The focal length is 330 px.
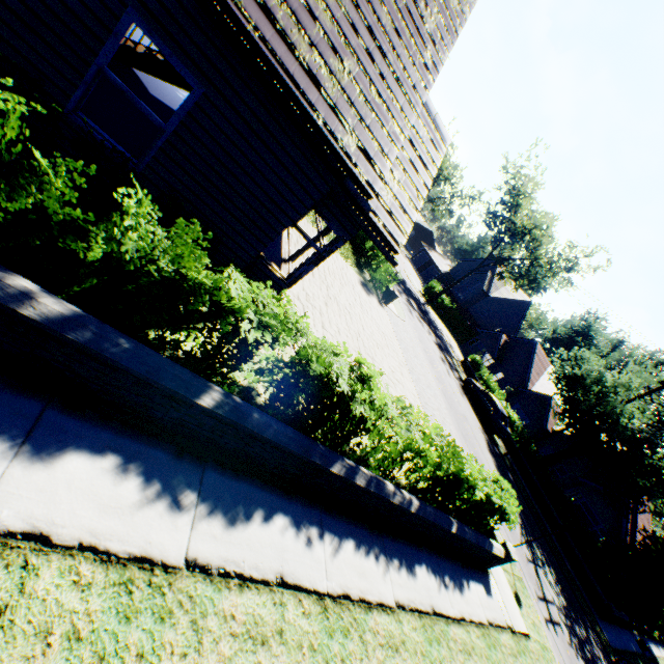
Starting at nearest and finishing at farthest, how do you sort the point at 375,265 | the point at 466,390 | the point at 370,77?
1. the point at 370,77
2. the point at 375,265
3. the point at 466,390

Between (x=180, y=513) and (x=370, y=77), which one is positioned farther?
(x=370, y=77)

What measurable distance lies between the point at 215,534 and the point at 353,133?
5683mm

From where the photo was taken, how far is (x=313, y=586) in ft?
14.6

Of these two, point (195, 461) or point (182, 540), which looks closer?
point (182, 540)

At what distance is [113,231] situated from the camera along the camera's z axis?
305 centimetres

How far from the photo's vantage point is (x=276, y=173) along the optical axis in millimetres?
5148

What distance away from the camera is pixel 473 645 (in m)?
6.69

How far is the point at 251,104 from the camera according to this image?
14.9 feet

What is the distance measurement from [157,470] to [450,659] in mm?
6271

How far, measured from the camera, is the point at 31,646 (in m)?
2.30

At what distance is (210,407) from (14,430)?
166cm

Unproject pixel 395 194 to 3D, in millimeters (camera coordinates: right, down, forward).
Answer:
(1187, -2557, 6176)

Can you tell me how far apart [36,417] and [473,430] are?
20709 mm

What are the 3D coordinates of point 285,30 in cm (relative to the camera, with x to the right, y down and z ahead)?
(-59, -384, 423)

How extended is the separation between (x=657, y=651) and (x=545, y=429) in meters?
21.1

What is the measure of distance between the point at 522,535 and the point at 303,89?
60.9 feet

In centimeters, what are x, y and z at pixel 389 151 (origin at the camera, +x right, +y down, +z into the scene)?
(96, -301, 555)

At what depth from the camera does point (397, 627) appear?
527 cm

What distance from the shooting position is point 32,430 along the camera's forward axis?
2988 millimetres

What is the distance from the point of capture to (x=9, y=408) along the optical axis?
2.95 metres

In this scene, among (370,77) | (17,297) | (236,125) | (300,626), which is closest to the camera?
(17,297)
